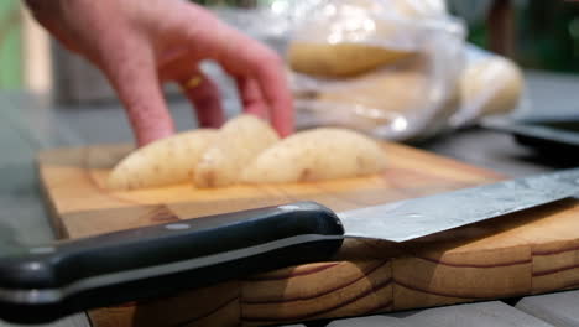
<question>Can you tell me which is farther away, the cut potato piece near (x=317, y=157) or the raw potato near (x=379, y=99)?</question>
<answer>raw potato</answer>
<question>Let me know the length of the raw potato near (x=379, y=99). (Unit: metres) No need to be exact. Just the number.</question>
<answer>0.11</answer>
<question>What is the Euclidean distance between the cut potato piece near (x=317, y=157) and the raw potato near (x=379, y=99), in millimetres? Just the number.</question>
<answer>203</answer>
